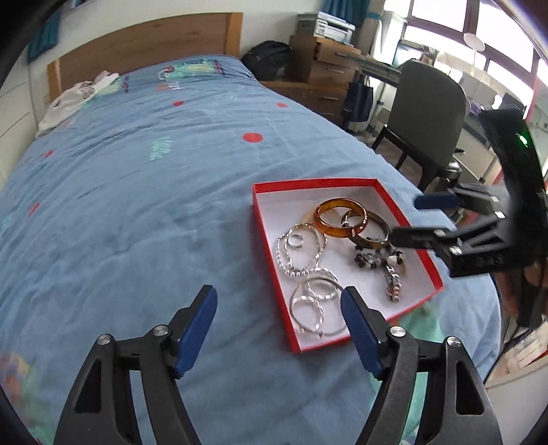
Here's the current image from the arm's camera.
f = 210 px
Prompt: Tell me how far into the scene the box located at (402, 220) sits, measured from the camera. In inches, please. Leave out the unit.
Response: 10.7

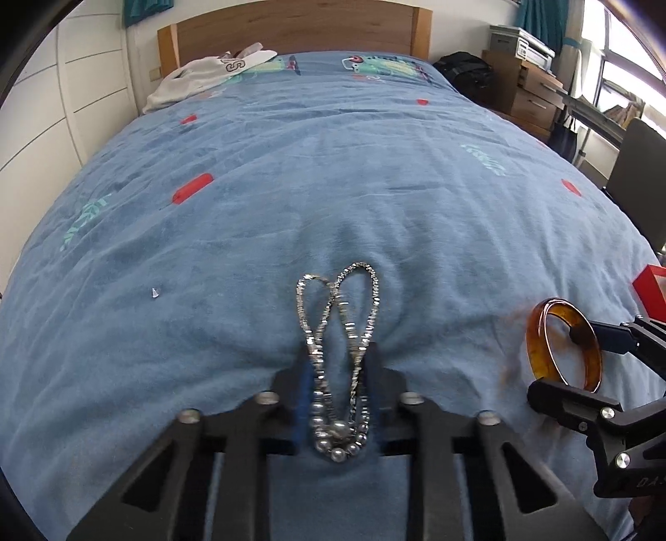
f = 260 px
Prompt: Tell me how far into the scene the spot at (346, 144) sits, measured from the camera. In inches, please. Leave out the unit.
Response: 10.1

